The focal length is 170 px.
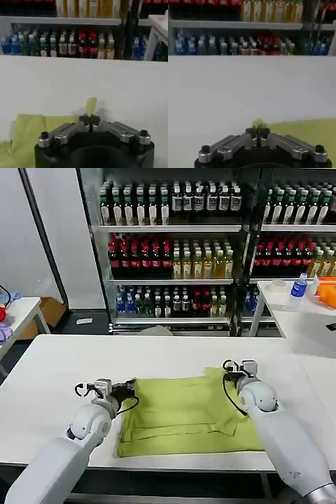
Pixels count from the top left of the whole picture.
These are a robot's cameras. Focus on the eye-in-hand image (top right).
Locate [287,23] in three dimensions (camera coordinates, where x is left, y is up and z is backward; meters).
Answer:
(-0.242, 0.413, -1.189)

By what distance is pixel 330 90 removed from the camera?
1.206ft

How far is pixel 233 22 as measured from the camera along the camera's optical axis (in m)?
1.078

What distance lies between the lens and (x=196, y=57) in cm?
43.8

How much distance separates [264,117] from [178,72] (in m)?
0.218

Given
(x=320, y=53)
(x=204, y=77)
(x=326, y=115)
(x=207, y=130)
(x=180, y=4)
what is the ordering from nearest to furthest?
(x=207, y=130) < (x=326, y=115) < (x=204, y=77) < (x=180, y=4) < (x=320, y=53)

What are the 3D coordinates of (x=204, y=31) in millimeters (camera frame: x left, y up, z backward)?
(357, 390, -1282)

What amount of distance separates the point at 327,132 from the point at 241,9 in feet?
3.332

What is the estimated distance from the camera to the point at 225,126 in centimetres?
25.1

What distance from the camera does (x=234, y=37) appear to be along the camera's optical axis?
1297 mm

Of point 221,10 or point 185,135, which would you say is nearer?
point 185,135

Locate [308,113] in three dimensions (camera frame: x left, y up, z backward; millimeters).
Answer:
(-96, -50, -295)

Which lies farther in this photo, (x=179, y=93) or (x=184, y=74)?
(x=184, y=74)

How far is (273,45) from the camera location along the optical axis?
1.239 meters

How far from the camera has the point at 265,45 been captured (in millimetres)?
1227

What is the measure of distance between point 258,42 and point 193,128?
3.555ft

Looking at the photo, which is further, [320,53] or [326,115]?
[320,53]

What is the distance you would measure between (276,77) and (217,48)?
895 millimetres

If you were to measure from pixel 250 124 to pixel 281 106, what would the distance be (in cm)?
7.5

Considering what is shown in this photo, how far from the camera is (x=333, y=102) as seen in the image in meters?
0.328

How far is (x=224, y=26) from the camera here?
1.087m

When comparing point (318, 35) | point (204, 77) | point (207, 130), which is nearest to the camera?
point (207, 130)

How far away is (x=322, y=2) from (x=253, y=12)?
0.416 metres
